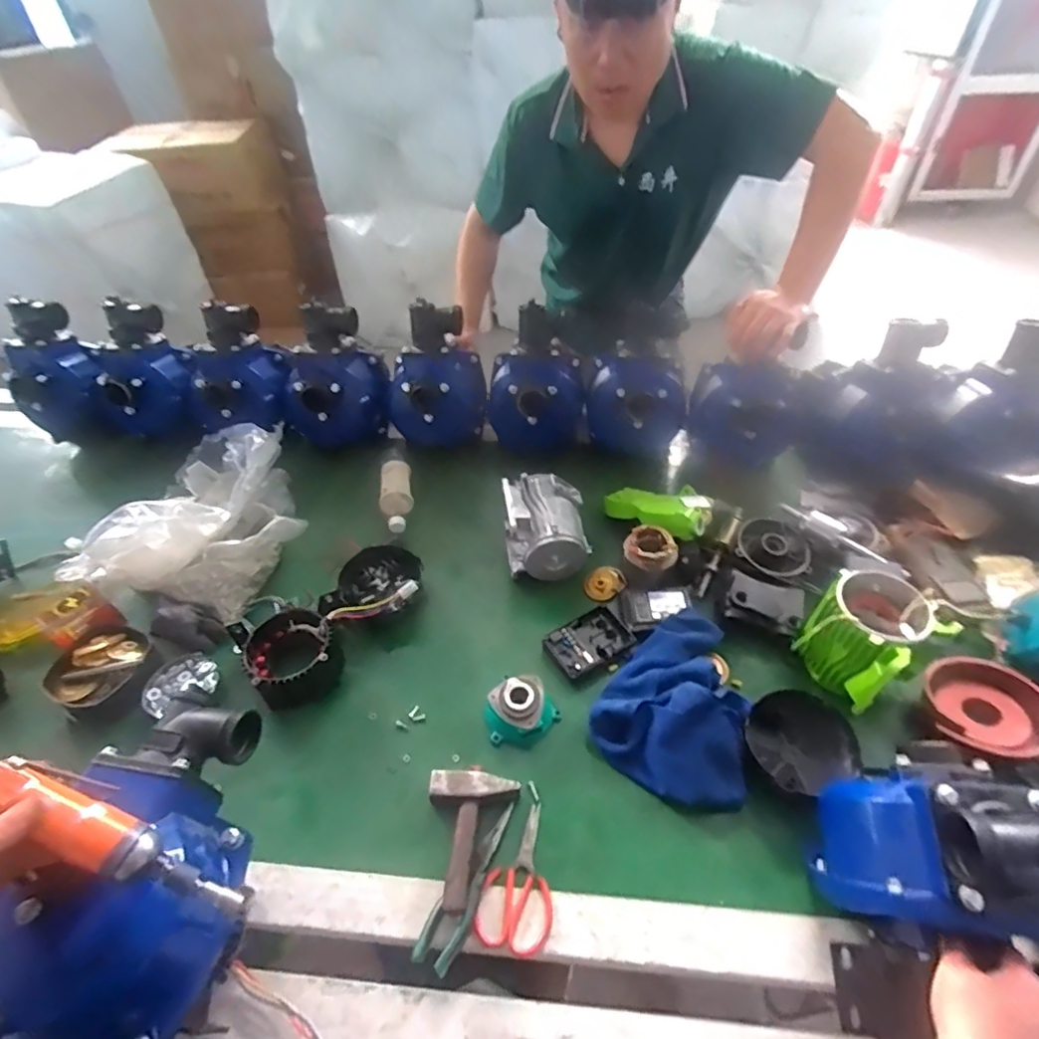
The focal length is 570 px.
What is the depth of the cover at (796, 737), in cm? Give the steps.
Edge pixels: (745, 742), (858, 742)
True span across the line of sight ≈ 15.7 cm
Span in the image = 858 - 745 = 113 px
Distance = focal length · true span / span in the image = 570 · 15.7 / 113 = 79.2 cm
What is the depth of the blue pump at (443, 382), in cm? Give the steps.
Edge pixels: (443, 307), (434, 449)
True span across the line of sight ≈ 30.1 cm
Span in the image = √((443 - 434)² + (449 - 307)²) = 142 px
Distance = focal length · true span / span in the image = 570 · 30.1 / 142 = 120.8 cm
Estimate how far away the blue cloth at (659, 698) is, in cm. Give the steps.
Edge pixels: (685, 609), (684, 807)
True span across the line of sight ≈ 28.5 cm
Span in the image = √((685 - 684)² + (807 - 609)²) = 198 px
Distance = focal length · true span / span in the image = 570 · 28.5 / 198 = 82.0 cm
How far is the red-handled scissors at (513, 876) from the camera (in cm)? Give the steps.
Edge pixels: (533, 788), (482, 946)
True span across the line of sight ≈ 20.4 cm
Span in the image = √((533 - 482)² + (946 - 788)²) = 166 px
Distance = focal length · true span / span in the image = 570 · 20.4 / 166 = 70.0 cm
